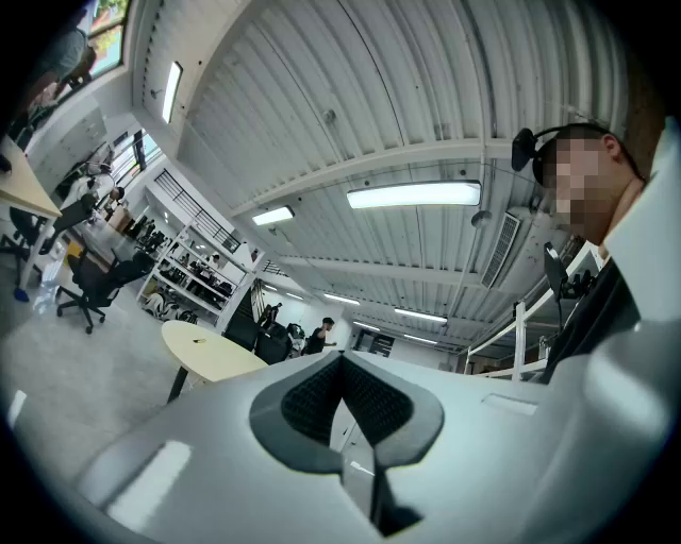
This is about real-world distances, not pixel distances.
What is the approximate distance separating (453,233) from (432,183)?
3.249 feet

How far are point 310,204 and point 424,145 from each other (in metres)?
1.813

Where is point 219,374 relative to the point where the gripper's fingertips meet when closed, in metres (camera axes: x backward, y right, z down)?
(-0.593, -0.700, 0.546)

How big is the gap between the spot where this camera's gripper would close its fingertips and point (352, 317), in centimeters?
612.0

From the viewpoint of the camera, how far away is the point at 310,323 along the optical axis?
582.7 cm

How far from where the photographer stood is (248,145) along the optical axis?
1.756m

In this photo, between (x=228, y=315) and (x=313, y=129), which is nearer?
(x=313, y=129)

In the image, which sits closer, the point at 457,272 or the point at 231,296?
the point at 457,272

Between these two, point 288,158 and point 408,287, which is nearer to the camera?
point 288,158

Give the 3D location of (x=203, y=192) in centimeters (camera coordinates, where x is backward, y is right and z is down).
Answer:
(-291.8, -323.3, -187.2)

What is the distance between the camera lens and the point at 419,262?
2.524m

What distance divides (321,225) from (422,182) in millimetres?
1942

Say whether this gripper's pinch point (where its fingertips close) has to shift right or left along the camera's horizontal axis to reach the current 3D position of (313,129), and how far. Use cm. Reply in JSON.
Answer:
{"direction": "left", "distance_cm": 28.7}

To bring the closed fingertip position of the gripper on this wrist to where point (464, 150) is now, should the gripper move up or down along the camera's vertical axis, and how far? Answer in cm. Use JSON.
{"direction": "up", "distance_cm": 99.1}

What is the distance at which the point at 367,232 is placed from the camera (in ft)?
8.061

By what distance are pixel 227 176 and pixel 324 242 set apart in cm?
240.5

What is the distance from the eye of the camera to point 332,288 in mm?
5412

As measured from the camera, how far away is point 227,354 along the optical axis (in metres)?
1.069

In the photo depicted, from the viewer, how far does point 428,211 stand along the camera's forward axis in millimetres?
1687

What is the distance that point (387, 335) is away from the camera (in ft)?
18.006

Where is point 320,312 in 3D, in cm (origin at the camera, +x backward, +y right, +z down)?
(-589.7, -71.0, 157.3)

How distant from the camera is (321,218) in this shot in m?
2.613

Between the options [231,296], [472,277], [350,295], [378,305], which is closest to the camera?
[472,277]

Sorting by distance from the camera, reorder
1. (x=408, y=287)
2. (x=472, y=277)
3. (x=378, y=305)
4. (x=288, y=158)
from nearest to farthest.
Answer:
(x=288, y=158) < (x=472, y=277) < (x=408, y=287) < (x=378, y=305)

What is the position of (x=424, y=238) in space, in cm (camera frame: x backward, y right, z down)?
(-205.9, 117.0, -45.5)

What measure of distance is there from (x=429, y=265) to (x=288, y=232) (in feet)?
9.652

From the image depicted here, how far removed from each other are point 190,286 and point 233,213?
4393mm
